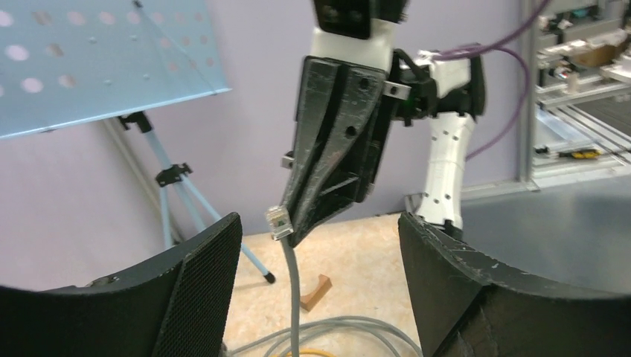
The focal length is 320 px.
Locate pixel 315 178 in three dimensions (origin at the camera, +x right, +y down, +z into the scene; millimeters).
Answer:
(-3, 0, 200)

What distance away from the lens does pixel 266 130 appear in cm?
82.8

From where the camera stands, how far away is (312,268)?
74.2 cm

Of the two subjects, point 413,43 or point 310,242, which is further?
point 310,242

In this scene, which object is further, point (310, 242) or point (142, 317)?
point (310, 242)

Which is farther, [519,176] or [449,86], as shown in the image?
[519,176]

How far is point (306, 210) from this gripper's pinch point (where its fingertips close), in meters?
0.047

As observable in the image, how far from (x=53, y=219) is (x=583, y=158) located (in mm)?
1270

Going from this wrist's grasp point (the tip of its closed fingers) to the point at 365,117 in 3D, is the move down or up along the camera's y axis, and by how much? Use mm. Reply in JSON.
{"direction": "up", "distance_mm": 58}

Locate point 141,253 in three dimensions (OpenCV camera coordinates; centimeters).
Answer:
(-50.5, 21.1, 90.1)

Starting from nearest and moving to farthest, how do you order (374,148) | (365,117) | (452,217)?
1. (365,117)
2. (374,148)
3. (452,217)

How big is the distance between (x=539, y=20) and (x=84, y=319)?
0.811 metres

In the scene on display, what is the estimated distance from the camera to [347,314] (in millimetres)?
606

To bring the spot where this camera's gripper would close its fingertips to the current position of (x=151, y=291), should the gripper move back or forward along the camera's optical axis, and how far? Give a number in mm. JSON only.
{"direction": "back", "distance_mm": 80}

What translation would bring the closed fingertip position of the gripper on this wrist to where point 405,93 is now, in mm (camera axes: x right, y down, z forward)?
(58, -77, 69)

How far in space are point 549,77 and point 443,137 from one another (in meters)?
0.990

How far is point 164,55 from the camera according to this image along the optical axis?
0.583 metres

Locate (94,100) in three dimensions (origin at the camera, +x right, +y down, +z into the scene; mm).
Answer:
(-357, -124, 501)

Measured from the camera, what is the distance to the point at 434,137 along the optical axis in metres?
0.551

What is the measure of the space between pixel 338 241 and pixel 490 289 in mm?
741

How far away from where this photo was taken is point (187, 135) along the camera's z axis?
0.859 m

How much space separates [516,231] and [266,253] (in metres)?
0.579

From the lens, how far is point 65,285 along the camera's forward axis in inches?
27.58

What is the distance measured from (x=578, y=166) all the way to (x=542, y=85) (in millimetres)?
584

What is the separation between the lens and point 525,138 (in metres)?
0.742

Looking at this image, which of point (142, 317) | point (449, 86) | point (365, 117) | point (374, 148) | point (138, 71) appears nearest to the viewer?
point (142, 317)

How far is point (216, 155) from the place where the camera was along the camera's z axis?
34.71 inches
